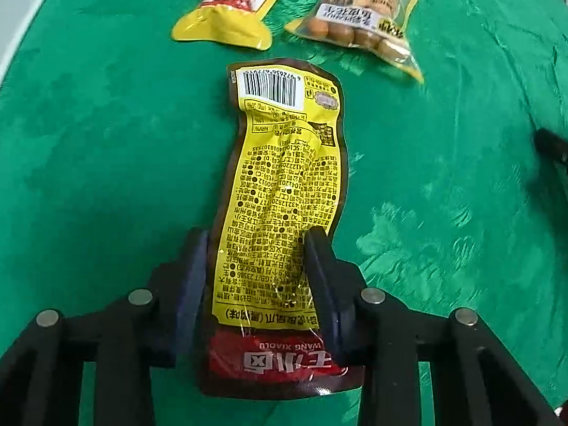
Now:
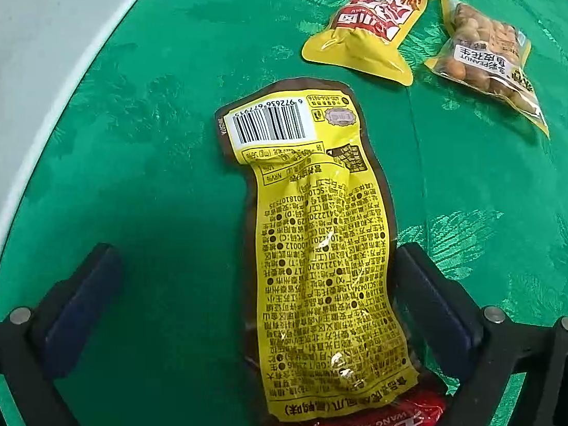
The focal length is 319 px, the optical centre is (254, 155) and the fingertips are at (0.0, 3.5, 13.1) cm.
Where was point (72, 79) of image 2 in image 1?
out of view
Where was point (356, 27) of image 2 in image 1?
[217, 4]
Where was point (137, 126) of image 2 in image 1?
[45, 122]
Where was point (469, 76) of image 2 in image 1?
[331, 32]
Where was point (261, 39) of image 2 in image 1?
[141, 26]
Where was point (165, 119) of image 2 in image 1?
[65, 112]
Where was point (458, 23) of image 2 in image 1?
out of view
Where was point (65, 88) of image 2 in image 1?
out of view
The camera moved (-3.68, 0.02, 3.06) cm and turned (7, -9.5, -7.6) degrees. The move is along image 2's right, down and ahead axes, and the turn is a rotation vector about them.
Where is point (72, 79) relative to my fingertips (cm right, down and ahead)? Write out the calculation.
Same point in image 1: out of view, so can't triangulate
Depth ≈ 15.9 cm
Right of the camera ≈ -10.6 cm
Down from the camera ≈ -4.4 cm
From the fingertips = (right, down, depth) - fingertips = (-10.6, -4.4, 15.9) - (0.0, 3.5, 13.1) = (-10.6, -7.9, 2.8) cm
Between the fingers? no
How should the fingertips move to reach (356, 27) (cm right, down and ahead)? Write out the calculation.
Same point in image 1: (217, 4)
Lens distortion: too large to triangulate
Depth ≈ 16.0 cm
Right of the camera ≈ 5.6 cm
Down from the camera ≈ -7.1 cm
From the fingertips = (right, down, depth) - fingertips = (5.6, -7.1, 16.0) - (0.0, 3.5, 13.1) = (5.6, -10.6, 2.9) cm
Between the fingers? no
